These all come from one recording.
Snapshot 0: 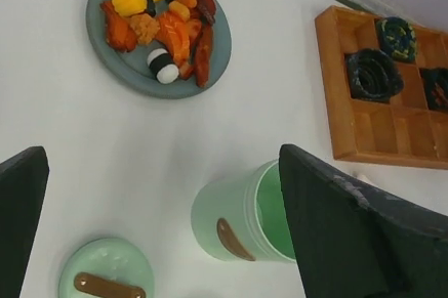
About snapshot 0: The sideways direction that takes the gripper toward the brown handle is left.
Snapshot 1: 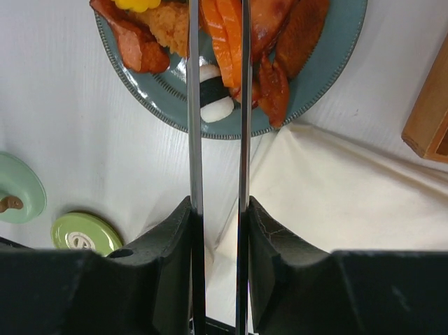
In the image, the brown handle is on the left.
